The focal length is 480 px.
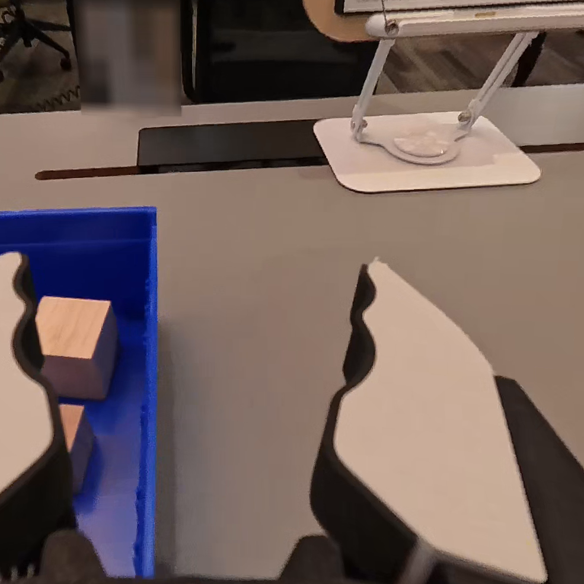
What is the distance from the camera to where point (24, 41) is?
2765 mm

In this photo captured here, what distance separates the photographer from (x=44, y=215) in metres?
0.302

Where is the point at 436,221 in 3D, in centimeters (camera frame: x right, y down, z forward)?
(13.4, -7.1, 51.5)

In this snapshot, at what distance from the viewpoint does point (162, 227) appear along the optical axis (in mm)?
466

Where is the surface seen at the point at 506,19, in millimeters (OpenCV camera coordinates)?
(179, -242, 467)

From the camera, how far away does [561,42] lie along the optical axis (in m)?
3.146

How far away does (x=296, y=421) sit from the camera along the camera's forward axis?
0.335 metres

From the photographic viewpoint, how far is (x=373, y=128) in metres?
0.634

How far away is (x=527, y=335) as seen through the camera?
41.9 centimetres

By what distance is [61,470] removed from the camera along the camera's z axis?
2.67 inches

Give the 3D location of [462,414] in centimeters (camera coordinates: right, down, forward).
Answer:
(2.6, 2.0, 8.6)

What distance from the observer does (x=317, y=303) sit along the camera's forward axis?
41.6 centimetres
